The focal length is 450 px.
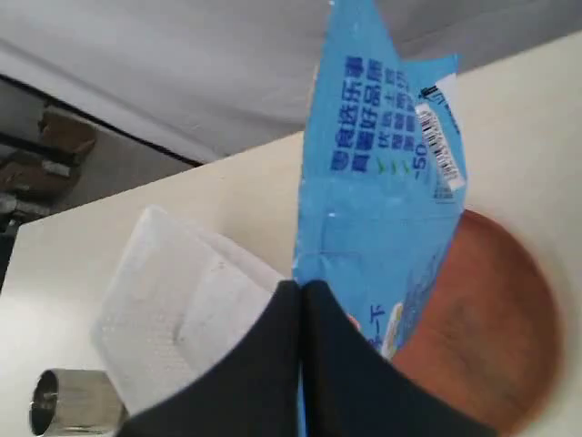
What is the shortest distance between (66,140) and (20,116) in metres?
0.260

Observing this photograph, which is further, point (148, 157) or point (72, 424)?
point (148, 157)

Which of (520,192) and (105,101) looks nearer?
(520,192)

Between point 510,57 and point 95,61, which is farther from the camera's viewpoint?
point 95,61

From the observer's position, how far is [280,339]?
0.278ft

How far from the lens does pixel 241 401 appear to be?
6.2cm

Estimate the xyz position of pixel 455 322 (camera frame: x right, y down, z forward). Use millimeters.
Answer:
(107, 79, 293)

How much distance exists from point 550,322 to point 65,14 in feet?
2.138

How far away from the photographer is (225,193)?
0.491 meters

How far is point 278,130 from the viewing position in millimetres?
872

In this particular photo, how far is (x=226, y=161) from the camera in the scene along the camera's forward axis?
505 millimetres

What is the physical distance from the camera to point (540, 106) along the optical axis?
0.979 ft

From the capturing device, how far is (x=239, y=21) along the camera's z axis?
23.51 inches

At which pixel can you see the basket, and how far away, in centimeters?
(183, 301), 48.3 centimeters

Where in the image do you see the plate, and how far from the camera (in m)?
(483, 329), 0.281 m

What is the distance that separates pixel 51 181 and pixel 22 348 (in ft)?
7.064

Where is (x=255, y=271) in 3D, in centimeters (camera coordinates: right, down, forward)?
(-3.2, 6.7, 42.5)

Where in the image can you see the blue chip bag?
(381,182)

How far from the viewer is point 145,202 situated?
1.959 ft

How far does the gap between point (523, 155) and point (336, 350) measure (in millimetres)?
265
